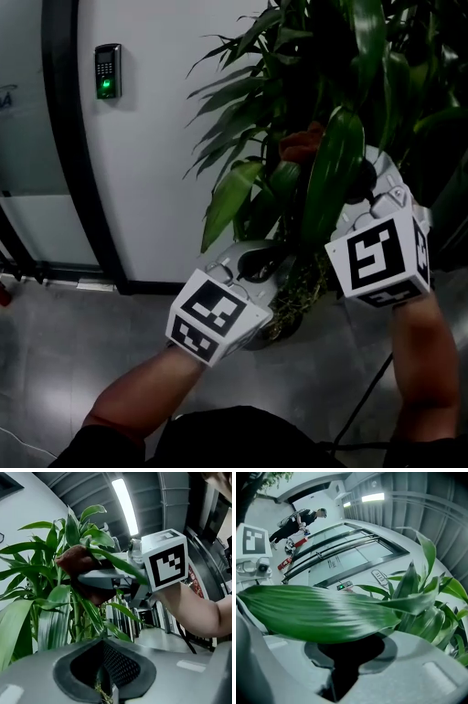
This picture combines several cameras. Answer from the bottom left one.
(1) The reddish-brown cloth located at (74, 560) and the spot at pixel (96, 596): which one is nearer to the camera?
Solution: the reddish-brown cloth located at (74, 560)
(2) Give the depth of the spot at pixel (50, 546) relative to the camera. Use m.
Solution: 0.220 metres
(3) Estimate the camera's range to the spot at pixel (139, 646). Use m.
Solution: 0.073 metres
